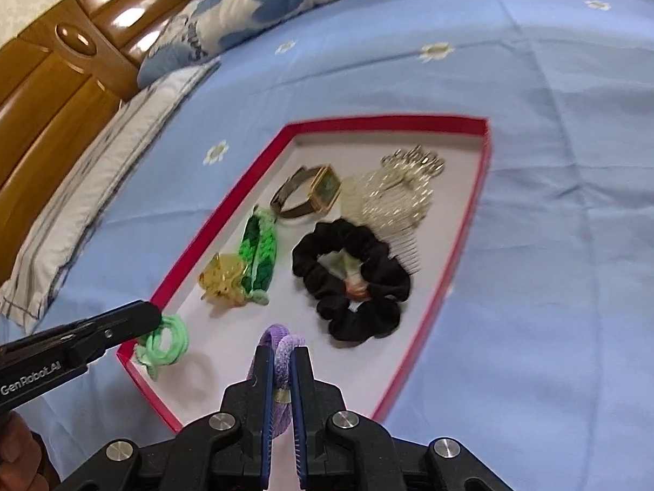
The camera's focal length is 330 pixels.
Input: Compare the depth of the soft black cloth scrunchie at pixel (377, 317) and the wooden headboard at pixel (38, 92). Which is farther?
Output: wooden headboard
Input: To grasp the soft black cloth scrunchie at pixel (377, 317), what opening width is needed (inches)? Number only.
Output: 1.9
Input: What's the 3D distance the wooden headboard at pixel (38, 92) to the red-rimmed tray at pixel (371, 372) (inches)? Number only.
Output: 45.4
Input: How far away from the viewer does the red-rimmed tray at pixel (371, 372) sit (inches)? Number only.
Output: 6.8
